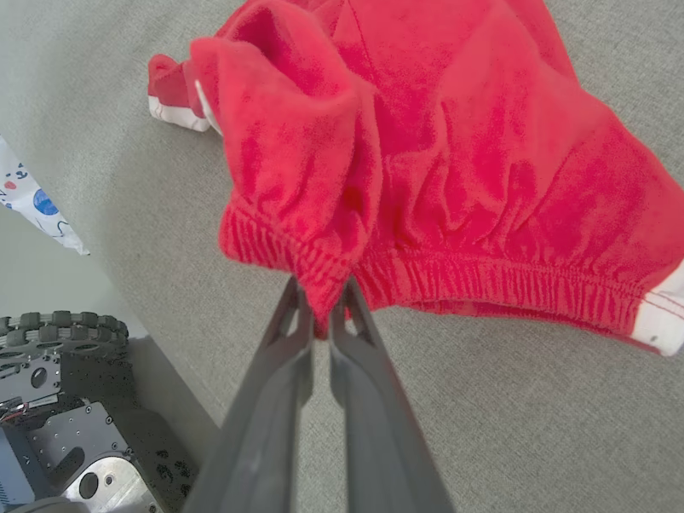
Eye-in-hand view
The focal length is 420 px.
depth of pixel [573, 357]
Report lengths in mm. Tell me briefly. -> Depth: 194 mm.
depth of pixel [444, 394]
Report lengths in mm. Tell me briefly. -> Depth: 208 mm.
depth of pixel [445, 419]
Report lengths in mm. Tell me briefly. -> Depth: 205 mm.
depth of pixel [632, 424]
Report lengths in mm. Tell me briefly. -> Depth: 178 mm.
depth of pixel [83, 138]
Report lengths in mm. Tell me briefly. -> Depth: 307 mm.
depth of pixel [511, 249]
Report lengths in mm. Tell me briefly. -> Depth: 174 mm.
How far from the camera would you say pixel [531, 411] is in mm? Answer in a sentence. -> Pixel [531, 411] sits about 193 mm away.
